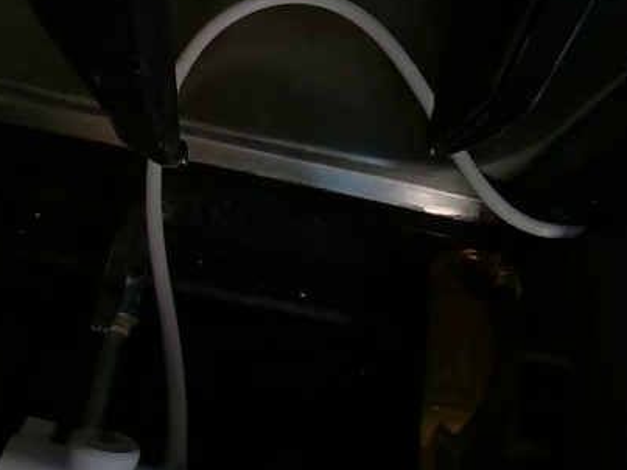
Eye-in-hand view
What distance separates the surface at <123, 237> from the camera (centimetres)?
42.0 centimeters
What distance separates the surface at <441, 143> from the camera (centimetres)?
10.7 centimeters
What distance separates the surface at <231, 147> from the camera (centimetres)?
45.0 centimeters
